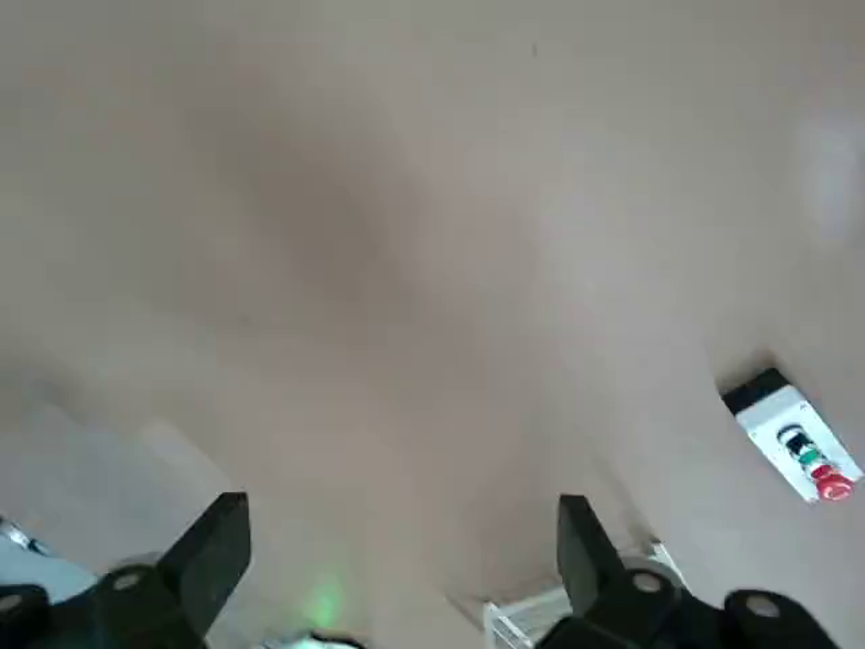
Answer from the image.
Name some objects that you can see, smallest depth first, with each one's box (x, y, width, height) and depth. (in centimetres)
- emergency stop button box: [722, 368, 140, 135], 58.0 cm
- white plastic basket: [484, 542, 201, 107], 88.1 cm

